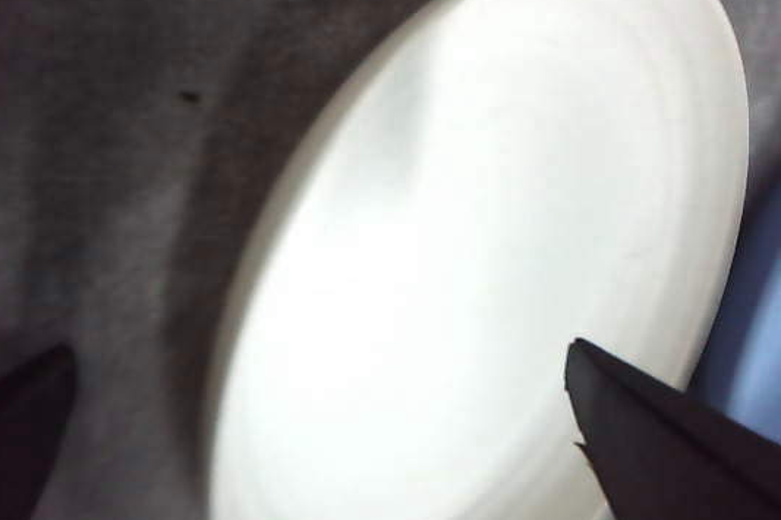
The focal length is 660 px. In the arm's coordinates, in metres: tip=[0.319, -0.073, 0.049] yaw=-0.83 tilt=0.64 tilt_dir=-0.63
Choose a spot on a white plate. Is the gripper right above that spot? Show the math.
White plate: pixel (488, 273)
Where the gripper would land: (247, 310)
Offset right in the image ≈ 0.082 m
Offset up in the image ≈ -0.010 m, ignoring height (the point only appears above the landing spot because of the viewpoint)
Image right, in the arm's axes = (cos(yaw), sin(yaw)) = (cos(-0.83), sin(-0.83)) = (0.675, -0.738)
Image up, in the arm's axes = (-sin(yaw), cos(yaw)) = (0.738, 0.675)
Move = offset right × image right + offset up × image up = 0.082 × (0.675, -0.738) + (-0.010) × (0.738, 0.675) = (0.048, -0.067) m
Goal = tip + move = (0.319, -0.073) + (0.048, -0.067) = (0.367, -0.140) m
Length of the move = √(0.048² + (-0.067)²) = 0.082 m
Lined up (within 0.02 m)? 0.082 ≥ 0.02, so no
